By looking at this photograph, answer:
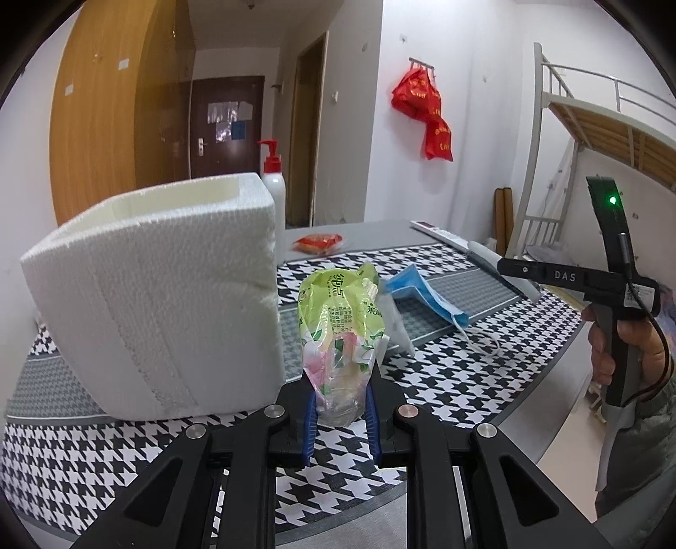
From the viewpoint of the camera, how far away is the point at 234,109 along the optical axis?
273.4 centimetres

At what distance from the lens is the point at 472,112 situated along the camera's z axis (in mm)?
1385

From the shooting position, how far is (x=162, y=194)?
0.209 metres

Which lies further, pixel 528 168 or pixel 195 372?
pixel 528 168

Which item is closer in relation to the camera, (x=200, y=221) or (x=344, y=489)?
(x=200, y=221)

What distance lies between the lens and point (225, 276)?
12.7 centimetres

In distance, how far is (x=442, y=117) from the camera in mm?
1332

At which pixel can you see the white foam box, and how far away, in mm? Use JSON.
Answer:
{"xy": [160, 304], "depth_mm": 118}

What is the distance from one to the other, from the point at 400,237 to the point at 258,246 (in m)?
0.498

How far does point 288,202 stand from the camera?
2788mm

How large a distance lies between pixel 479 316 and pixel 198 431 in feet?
1.184

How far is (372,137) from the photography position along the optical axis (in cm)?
125.2

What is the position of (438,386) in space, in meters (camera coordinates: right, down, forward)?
(0.095, 0.089, 0.228)

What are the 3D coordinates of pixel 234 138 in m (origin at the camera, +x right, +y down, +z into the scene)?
(-1.494, -2.193, 2.972)

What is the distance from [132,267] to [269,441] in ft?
0.353

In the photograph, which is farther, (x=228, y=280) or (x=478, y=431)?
(x=228, y=280)

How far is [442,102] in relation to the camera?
1270 millimetres

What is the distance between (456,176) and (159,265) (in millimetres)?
1991
